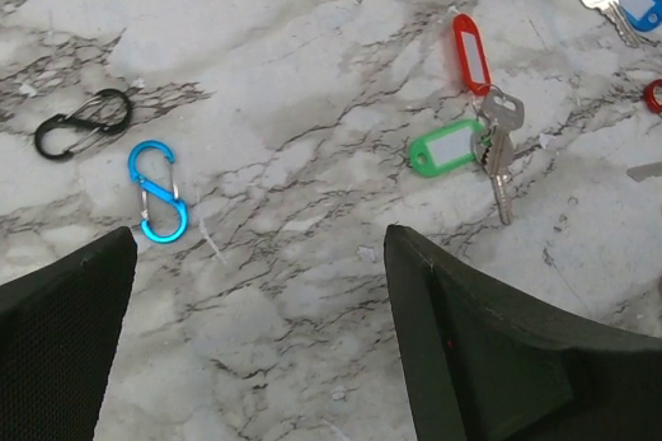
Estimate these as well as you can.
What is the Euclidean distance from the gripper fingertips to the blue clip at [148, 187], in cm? The blue clip at [148, 187] is 11.2cm away.
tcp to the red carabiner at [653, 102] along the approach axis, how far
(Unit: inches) 5.2in ahead.
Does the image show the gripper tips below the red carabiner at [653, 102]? Yes.
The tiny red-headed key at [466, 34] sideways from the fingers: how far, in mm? About 113mm right, I think.
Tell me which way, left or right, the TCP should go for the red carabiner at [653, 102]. My answer: right.
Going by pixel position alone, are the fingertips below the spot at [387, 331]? No.
